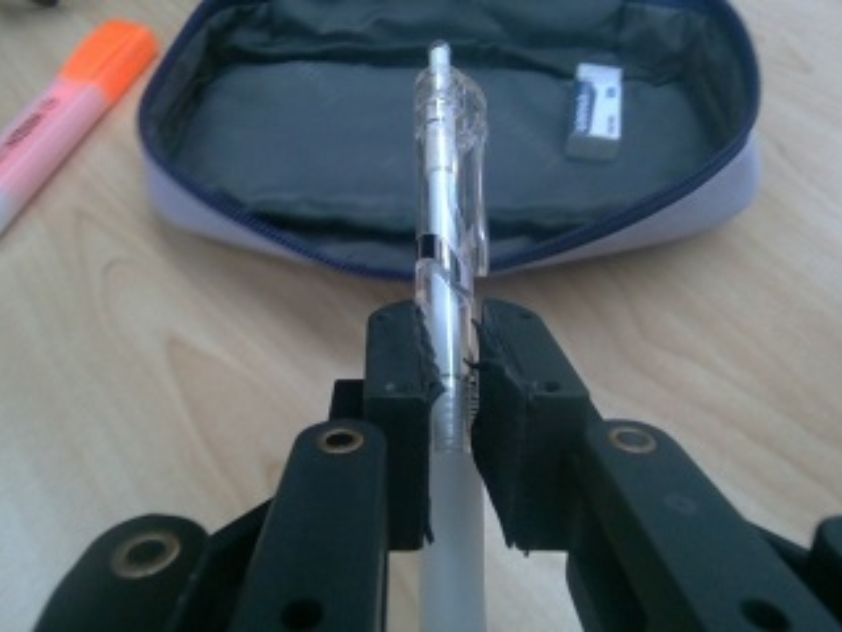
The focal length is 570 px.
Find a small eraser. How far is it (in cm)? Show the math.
Position in the image: (595, 111)
Edge pixels: (571, 110), (618, 113)
Size in the image = sqrt((618 - 571)**2 + (113 - 110)**2) = 47 px
Actual size ~ 1.7 cm
Depth = focal length * actual size / size in the image = 570 * 1.7 / 47 = 20.6 cm
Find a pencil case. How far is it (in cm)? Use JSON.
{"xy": [277, 140], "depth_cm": 21.9}
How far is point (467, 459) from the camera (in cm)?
9.8
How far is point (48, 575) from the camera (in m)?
0.158
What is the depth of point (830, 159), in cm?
22.6
